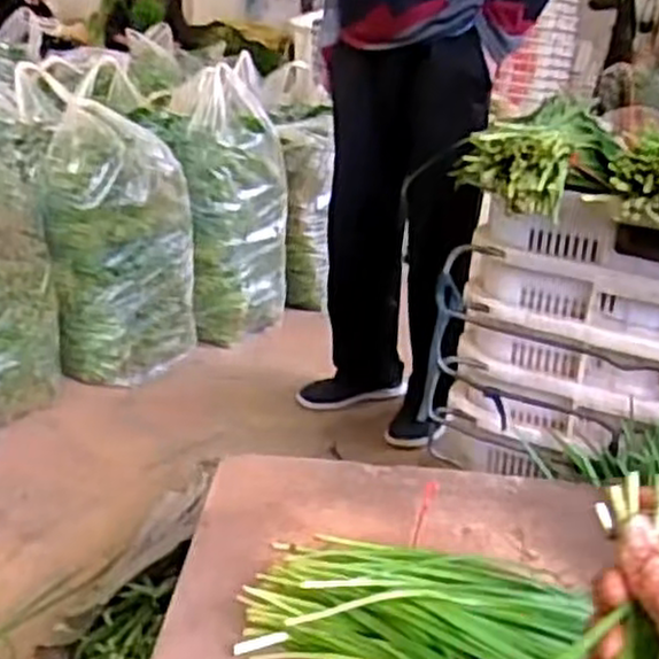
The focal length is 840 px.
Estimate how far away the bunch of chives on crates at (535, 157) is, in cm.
99.7
